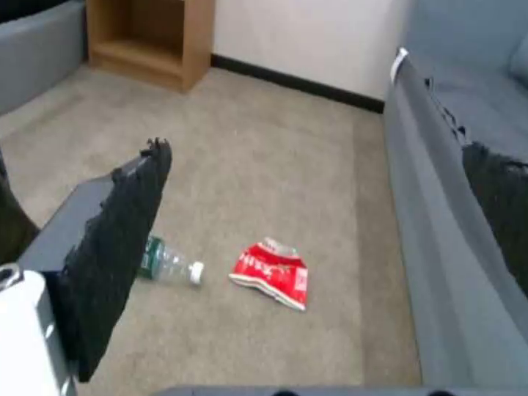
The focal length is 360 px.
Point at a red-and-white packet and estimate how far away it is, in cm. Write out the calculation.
Location: (270, 267)
Edges: (241, 255), (306, 284)
Size in the image = sqrt((306 - 241)**2 + (284 - 255)**2) = 71 px
Actual size ~ 15.5 cm
Distance from the camera = focal length * actual size / size in the image = 360 * 15.5 / 71 = 78.6 cm
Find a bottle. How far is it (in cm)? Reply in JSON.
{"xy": [165, 265], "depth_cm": 73.4}
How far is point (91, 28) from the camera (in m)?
1.366
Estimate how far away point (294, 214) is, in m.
0.989
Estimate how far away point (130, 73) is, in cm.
141.6
